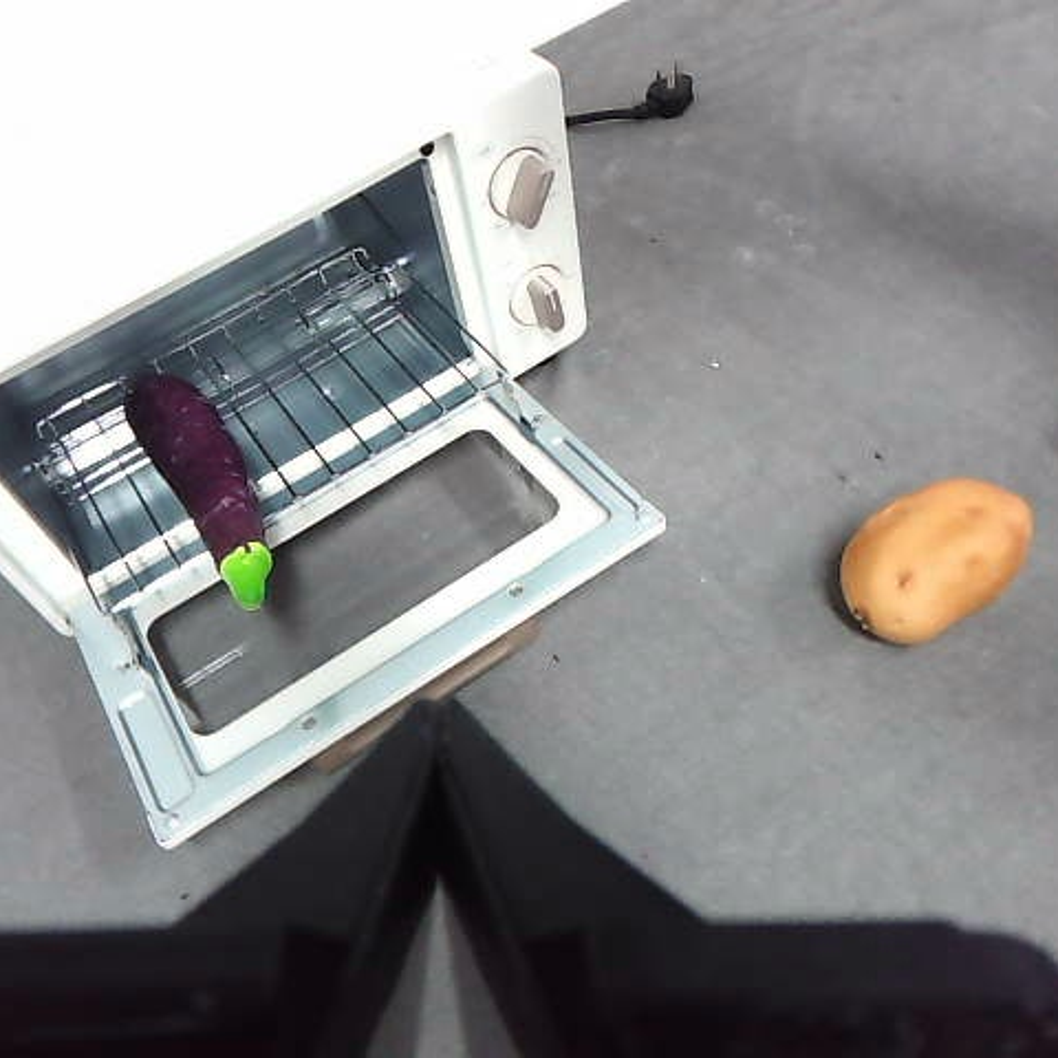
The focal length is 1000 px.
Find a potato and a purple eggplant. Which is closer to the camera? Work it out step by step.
Potato: at (940, 552), depth ~ 45.4 cm
Purple eggplant: at (181, 430), depth ~ 52.6 cm
Comparison: 45.4 < 52.6
Closer: potato
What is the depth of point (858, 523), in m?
0.535
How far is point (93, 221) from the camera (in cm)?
48.2
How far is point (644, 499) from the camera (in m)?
0.575
